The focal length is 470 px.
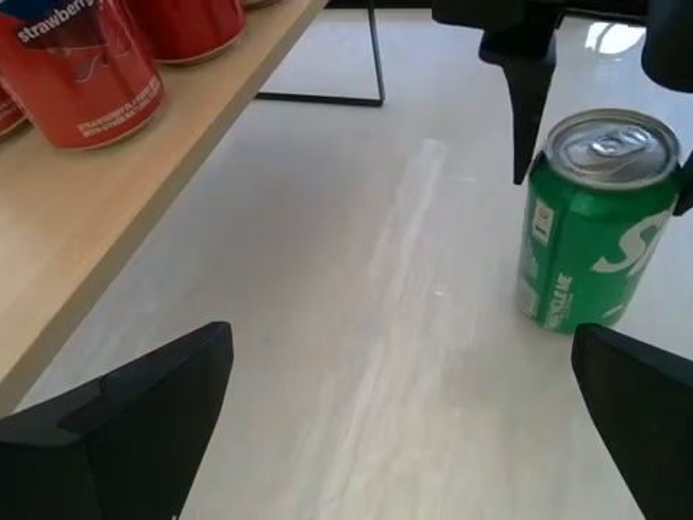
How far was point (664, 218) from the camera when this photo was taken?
0.21 metres

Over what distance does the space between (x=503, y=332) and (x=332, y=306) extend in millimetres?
116

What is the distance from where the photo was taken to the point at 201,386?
91mm

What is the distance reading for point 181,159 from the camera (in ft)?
0.72

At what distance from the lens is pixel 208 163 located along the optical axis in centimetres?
45.7

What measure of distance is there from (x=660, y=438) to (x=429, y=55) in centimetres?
50.9

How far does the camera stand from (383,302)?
329mm

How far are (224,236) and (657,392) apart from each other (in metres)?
0.35

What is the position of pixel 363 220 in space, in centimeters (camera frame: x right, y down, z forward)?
(1.3, -3.2, 38.0)

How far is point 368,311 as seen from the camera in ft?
1.07

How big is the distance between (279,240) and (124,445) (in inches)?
12.50

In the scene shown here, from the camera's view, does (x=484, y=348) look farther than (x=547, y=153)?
Yes

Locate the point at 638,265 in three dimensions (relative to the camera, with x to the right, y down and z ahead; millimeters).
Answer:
(144, 3, 229)

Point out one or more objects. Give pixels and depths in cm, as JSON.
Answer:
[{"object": "green can", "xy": [595, 224], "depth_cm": 20.6}]

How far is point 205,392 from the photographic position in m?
0.09

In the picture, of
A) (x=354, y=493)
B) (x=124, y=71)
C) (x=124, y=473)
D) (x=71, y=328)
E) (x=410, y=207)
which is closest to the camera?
(x=124, y=473)

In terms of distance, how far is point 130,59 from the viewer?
0.22m

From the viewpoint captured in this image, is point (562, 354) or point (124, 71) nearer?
point (124, 71)
